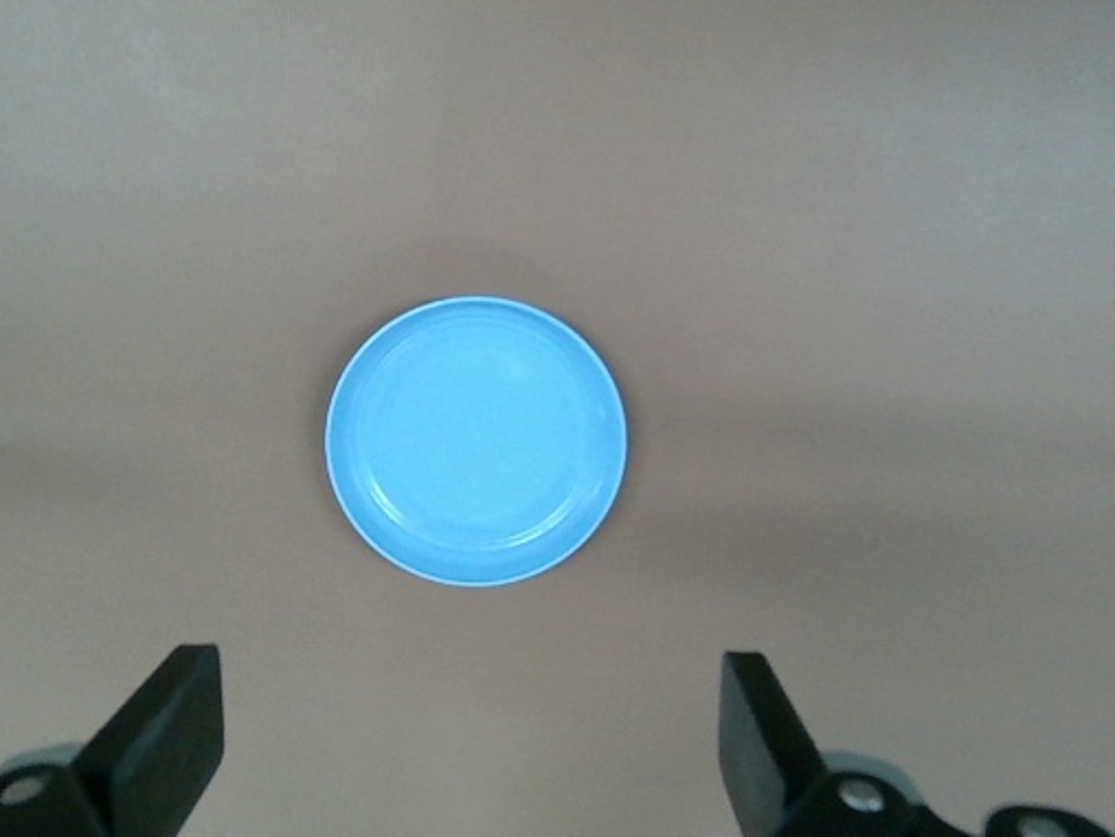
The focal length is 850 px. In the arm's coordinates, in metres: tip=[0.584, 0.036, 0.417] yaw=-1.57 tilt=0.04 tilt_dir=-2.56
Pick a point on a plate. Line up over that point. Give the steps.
Plate: at (477, 418)
Going straight down, the gripper lands at: (498, 355)
Error right in the picture ≈ -0.015 m
Error up in the picture ≈ -0.043 m
Picture right, in the arm's axes = (cos(yaw), sin(yaw)) = (cos(-1.57), sin(-1.57)) = (0.001, -1.000)
Picture up, in the arm's axes = (-sin(yaw), cos(yaw)) = (1.000, 0.001)
Move = error right × picture right + error up × picture up = -0.015 × (0.001, -1.000) + (-0.043) × (1.000, 0.001) = (-0.043, 0.015) m
Target = tip + move = (0.584, 0.036) + (-0.043, 0.015) = (0.541, 0.051) m
Length of the move = √((-0.043)² + 0.015²) = 0.046 m
Already lined up (within 0.02 m)? 0.046 ≥ 0.02, so no
